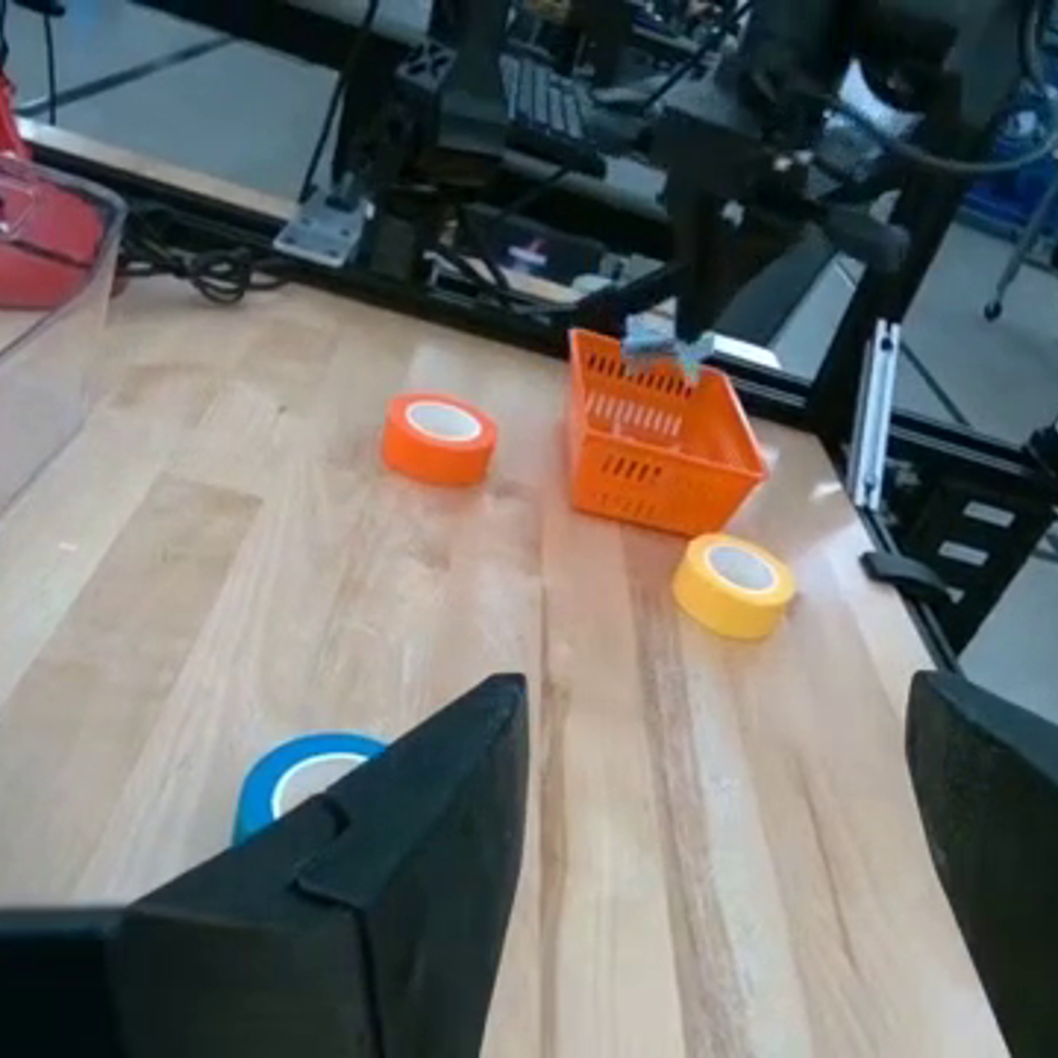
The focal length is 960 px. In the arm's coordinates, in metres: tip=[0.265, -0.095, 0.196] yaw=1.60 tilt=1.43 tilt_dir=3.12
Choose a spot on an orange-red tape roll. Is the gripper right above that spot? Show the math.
Orange-red tape roll: pixel (439, 436)
Spot straight below the gripper: below the picture
Offset right in the picture ≈ -0.062 m
Offset up in the picture ≈ 0.386 m
Picture right, in the arm's axes = (cos(yaw), sin(yaw)) = (cos(1.60), sin(1.60)) = (-0.029, 1.000)
Picture up, in the arm's axes = (-sin(yaw), cos(yaw)) = (-1.000, -0.029)
Move = offset right · picture right + offset up · picture up = -0.062 · (-0.029, 1.000) + 0.386 · (-1.000, -0.029) = (-0.384, -0.073) m
Target = tip + move = (0.265, -0.095) + (-0.384, -0.073) = (-0.119, -0.168) m
Length of the move = √((-0.384)² + (-0.073)²) = 0.391 m
Lined up (within 0.02 m)? 0.391 ≥ 0.02, so no
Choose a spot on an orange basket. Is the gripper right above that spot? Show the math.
Orange basket: pixel (689, 474)
Spot straight below the gripper: below the picture
Offset right in the picture ≈ 0.074 m
Offset up in the picture ≈ 0.394 m
Picture right, in the arm's axes = (cos(yaw), sin(yaw)) = (cos(1.60), sin(1.60)) = (-0.029, 1.000)
Picture up, in the arm's axes = (-sin(yaw), cos(yaw)) = (-1.000, -0.029)
Move = offset right · picture right + offset up · picture up = 0.074 · (-0.029, 1.000) + 0.394 · (-1.000, -0.029) = (-0.396, 0.063) m
Target = tip + move = (0.265, -0.095) + (-0.396, 0.063) = (-0.131, -0.032) m
Length of the move = √((-0.396)² + 0.063²) = 0.401 m
Lined up (within 0.02 m)? 0.401 ≥ 0.02, so no
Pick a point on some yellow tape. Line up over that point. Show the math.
Yellow tape: pixel (733, 586)
Spot straight below the gripper: below the picture
Offset right in the picture ≈ 0.103 m
Offset up in the picture ≈ 0.325 m
Picture right, in the arm's axes = (cos(yaw), sin(yaw)) = (cos(1.60), sin(1.60)) = (-0.029, 1.000)
Picture up, in the arm's axes = (-sin(yaw), cos(yaw)) = (-1.000, -0.029)
Move = offset right · picture right + offset up · picture up = 0.103 · (-0.029, 1.000) + 0.325 · (-1.000, -0.029) = (-0.328, 0.094) m
Target = tip + move = (0.265, -0.095) + (-0.328, 0.094) = (-0.063, -0.001) m
Length of the move = √((-0.328)² + 0.094²) = 0.341 m
Already lined up (within 0.02 m)? 0.341 ≥ 0.02, so no
